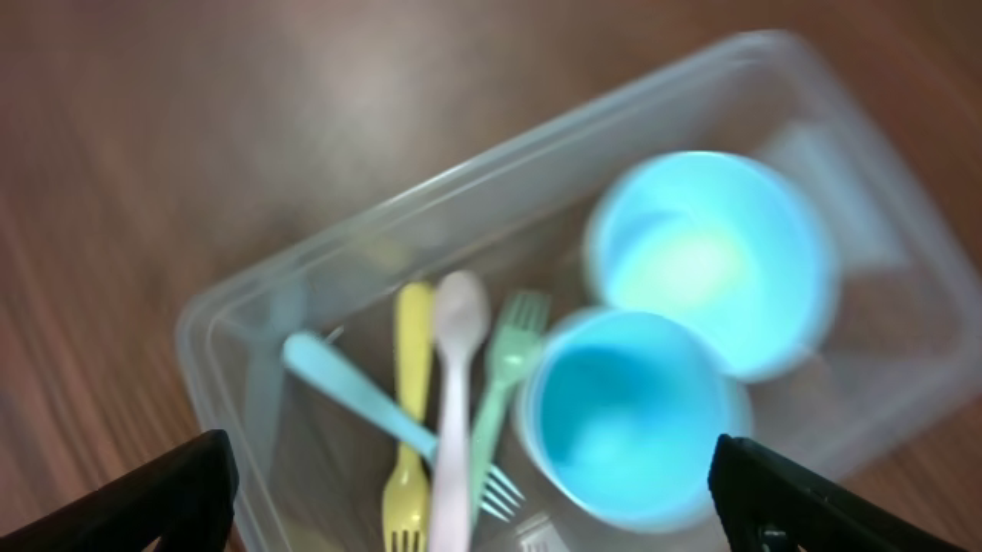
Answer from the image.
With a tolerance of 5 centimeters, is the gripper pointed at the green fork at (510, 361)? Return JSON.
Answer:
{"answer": false}
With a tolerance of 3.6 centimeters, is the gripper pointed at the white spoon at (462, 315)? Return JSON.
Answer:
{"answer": false}
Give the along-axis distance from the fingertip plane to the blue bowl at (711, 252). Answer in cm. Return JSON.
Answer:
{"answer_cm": 20.4}
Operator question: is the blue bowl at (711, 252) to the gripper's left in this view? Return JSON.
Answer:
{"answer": false}
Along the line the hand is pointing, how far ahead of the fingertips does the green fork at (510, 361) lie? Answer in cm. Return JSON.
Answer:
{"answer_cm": 17.4}
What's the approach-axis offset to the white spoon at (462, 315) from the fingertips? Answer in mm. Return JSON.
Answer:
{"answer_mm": 193}
